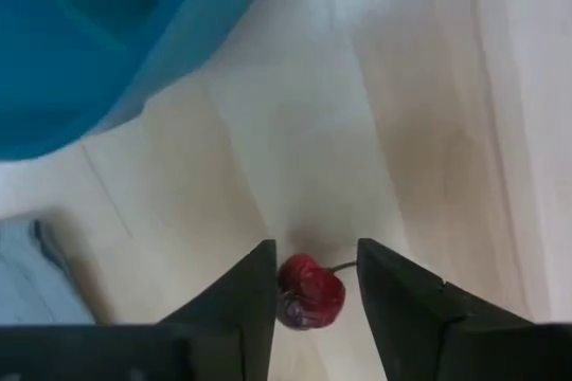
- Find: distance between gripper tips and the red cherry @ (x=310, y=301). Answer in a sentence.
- The Euclidean distance from the gripper fingertips to the red cherry @ (x=310, y=301) is 1.6 centimeters.
